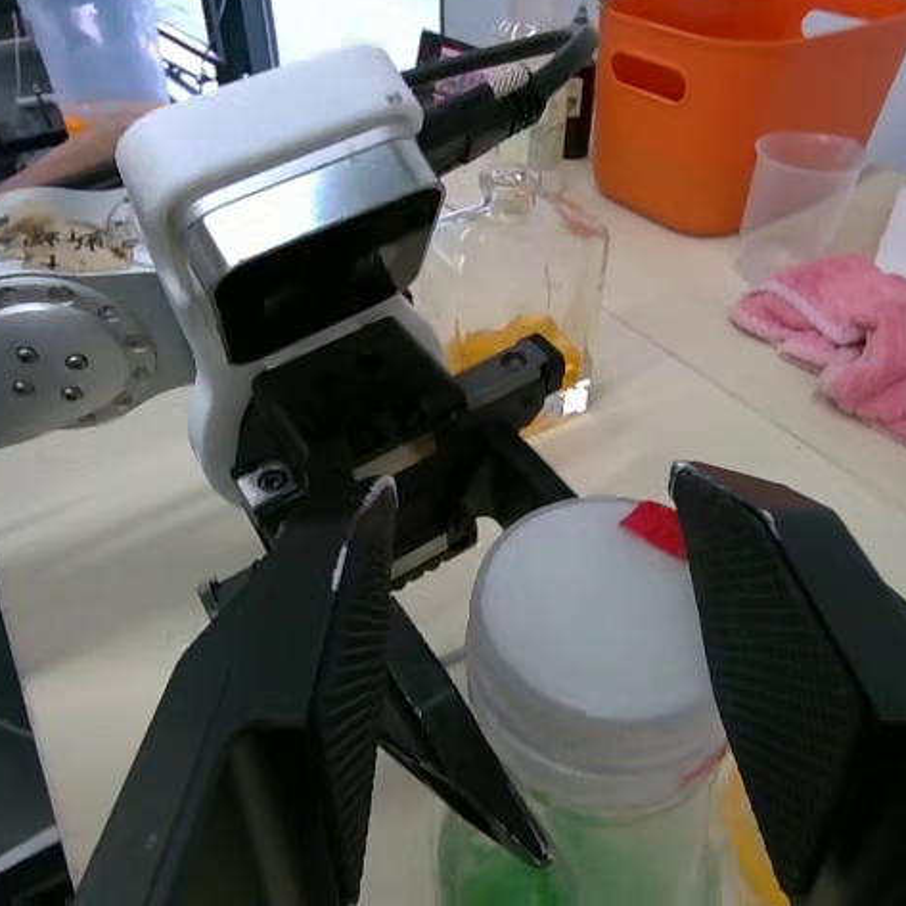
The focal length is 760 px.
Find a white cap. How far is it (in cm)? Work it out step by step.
Location: (588, 677)
Opposite edges: (552, 507), (616, 808)
Apparent span = √((616 − 552)² + (808 − 507)²) = 308 px
Real span ≈ 4.1 cm
Depth = focal length × real span / apparent span = 760 × 4.1 / 308 = 10.1 cm
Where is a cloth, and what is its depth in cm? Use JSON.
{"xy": [899, 361], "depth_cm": 40.5}
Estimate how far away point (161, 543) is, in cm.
35.4
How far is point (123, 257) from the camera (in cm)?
18.7
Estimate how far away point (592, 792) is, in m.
0.097
